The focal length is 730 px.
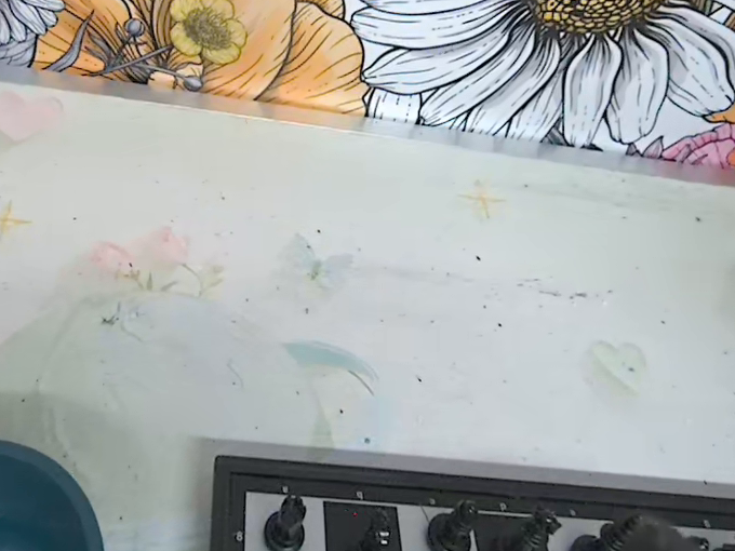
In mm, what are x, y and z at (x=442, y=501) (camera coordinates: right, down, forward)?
(32, 98, 377)

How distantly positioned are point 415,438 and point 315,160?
0.675 feet

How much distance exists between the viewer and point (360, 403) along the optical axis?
421 millimetres

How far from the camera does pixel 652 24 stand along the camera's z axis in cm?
55.8

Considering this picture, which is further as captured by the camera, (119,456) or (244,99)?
(244,99)

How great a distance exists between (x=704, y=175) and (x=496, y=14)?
0.800ft

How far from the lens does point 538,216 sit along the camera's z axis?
55.6 centimetres

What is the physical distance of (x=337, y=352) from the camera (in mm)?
436

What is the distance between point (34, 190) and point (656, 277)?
43.0 centimetres

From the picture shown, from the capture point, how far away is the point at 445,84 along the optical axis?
0.583 meters

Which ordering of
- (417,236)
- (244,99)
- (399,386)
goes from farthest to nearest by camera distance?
(244,99)
(417,236)
(399,386)

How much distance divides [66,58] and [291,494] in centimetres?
36.8

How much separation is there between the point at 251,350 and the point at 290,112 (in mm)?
221

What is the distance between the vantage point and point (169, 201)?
1.542 ft

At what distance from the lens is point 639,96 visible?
61.2 centimetres

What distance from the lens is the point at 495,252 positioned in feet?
1.708

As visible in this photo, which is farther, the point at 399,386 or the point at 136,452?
the point at 399,386

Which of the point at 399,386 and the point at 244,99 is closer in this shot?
the point at 399,386

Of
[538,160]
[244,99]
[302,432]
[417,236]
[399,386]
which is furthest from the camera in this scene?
[538,160]

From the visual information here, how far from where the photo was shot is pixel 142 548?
34.2 cm

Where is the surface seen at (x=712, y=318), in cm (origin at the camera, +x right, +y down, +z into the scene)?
(22.8, 2.2, 53.7)

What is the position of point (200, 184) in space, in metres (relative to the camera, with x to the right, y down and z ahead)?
(-0.117, -0.060, 0.486)

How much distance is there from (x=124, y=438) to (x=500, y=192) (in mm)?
322
